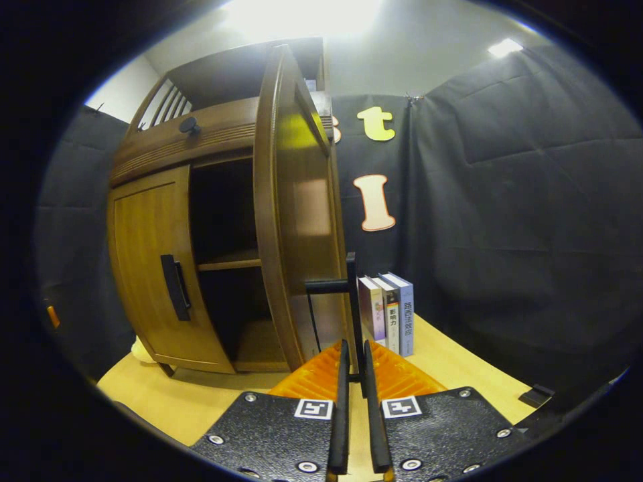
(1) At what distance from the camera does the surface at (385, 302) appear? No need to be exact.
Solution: 505mm
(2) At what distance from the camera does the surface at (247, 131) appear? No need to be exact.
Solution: 346mm
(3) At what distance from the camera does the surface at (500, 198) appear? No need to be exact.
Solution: 536mm
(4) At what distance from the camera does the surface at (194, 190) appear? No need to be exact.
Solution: 379mm
